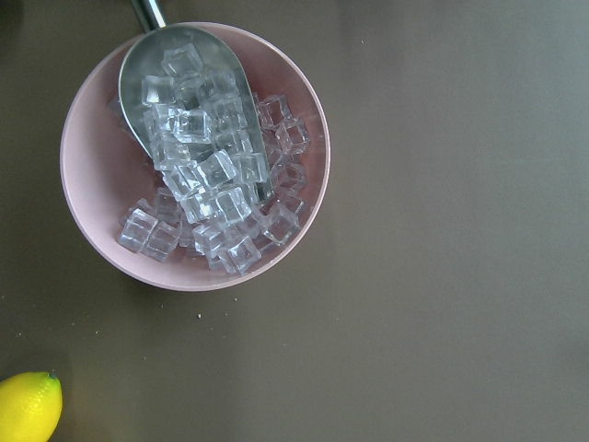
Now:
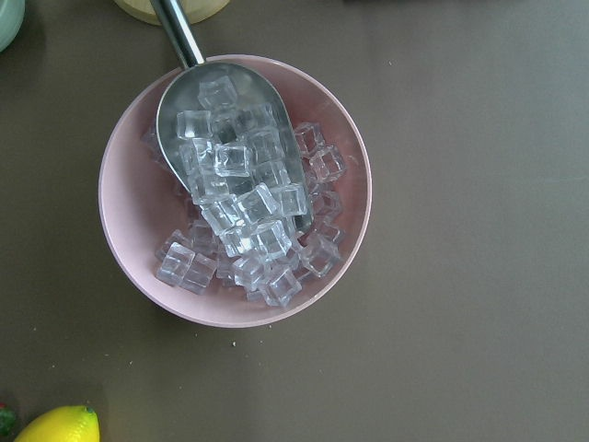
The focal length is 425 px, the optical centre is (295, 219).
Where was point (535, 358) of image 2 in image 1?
[497, 337]
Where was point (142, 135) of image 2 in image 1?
[107, 102]
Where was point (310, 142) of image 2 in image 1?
[277, 115]
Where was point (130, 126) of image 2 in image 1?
[95, 92]
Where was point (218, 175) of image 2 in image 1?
[180, 141]
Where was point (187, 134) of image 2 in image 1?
[149, 100]
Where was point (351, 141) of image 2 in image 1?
[314, 114]
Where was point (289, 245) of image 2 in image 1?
[248, 213]
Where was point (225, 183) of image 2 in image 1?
[188, 151]
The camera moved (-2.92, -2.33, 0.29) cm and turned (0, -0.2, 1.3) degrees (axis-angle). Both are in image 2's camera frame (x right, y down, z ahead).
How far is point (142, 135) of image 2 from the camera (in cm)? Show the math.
Match in image 1: (107, 102)
Lens distortion: small
Without the rotation = (107, 102) rotated by (0, 0.2, -1.3) degrees = (106, 106)
Disparity in x = 106 − 142 = -36 px
Pixels from centre = 106 − 295 = -189 px
Depth = (focal length × move right − pixels from centre × move ahead) ÷ disparity = (425 × (-2.92) − (-189) × 0.29) ÷ (-36) = (-1241 − (-54.81)) ÷ (-36) = -1186.19 ÷ (-36) = 32.9 cm
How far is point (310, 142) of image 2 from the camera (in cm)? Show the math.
Match in image 1: (277, 115)
Lens distortion: small
Without the rotation = (277, 115) rotated by (0, 0.2, -1.3) degrees = (276, 115)
Disparity in x = 276 − 310 = -34 px
Pixels from centre = 276 − 295 = -19 px
Depth = (focal length × move right − pixels from centre × move ahead) ÷ disparity = (425 × (-2.92) − (-19) × 0.29) ÷ (-34) = (-1241 − (-5.51)) ÷ (-34) = -1235.49 ÷ (-34) = 36.3 cm
